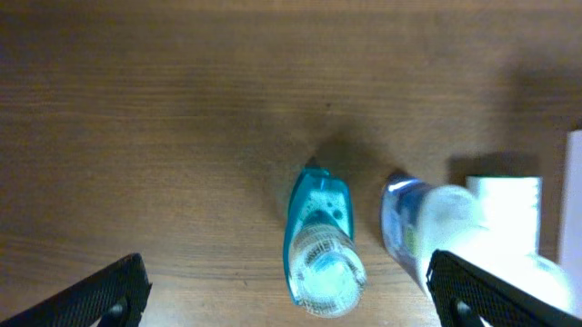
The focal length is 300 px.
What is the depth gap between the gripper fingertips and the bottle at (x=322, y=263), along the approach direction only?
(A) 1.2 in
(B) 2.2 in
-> (B)
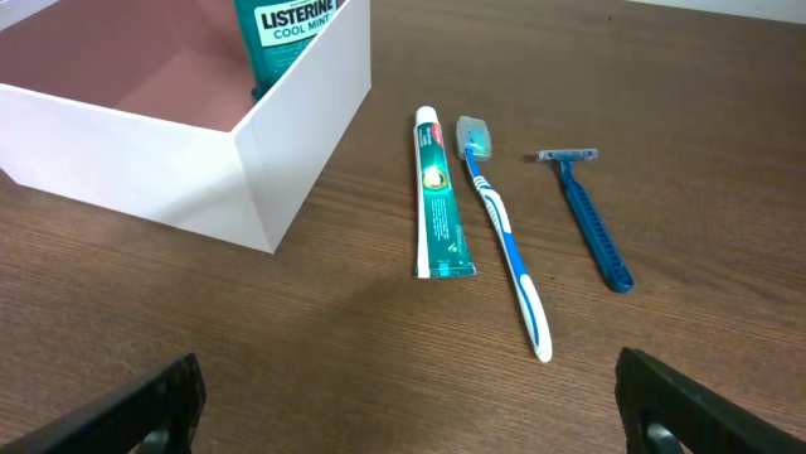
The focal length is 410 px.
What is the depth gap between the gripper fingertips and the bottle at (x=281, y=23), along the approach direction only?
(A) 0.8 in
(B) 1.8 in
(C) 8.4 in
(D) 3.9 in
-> (C)
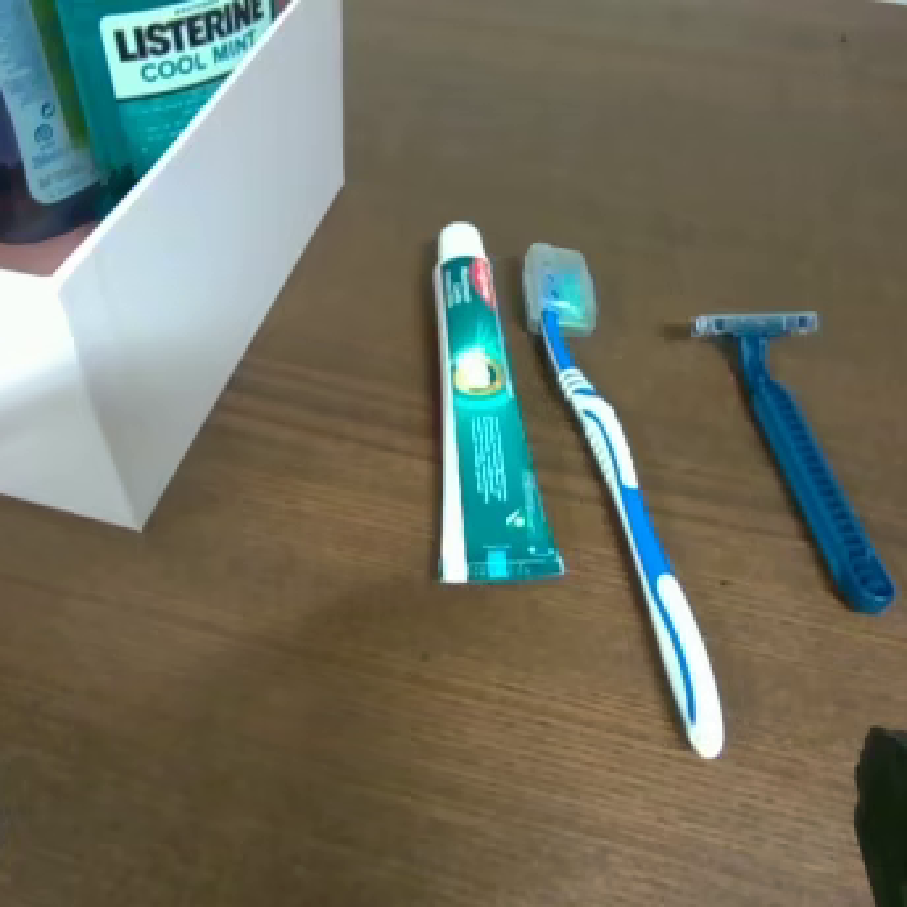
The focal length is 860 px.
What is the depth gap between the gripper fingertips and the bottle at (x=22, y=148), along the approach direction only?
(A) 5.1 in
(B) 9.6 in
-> (B)
